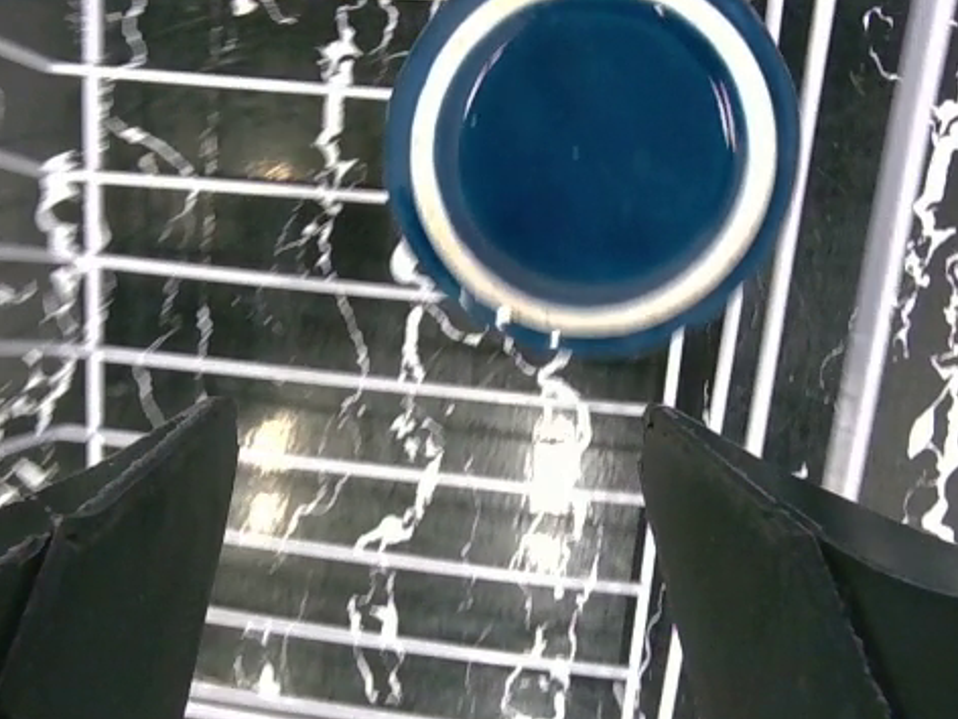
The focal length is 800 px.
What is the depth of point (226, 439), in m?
0.144
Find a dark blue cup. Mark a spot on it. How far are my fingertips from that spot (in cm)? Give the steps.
Where the fingertips would meet: at (432, 427), depth ≈ 14.9 cm
Dark blue cup: at (593, 126), depth ≈ 15.5 cm
Ahead = object depth - fingertip depth = 15.5 - 14.9 = 0.6 cm
Right of the fingertips ≈ 3.1 cm
Down from the fingertips ≈ -5.8 cm
Distance = √(ahead² + right² + down²) = √(0.6² + 3.1² + (-5.8)²) = 6.6 cm
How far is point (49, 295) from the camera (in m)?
0.291
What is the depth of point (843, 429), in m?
0.259
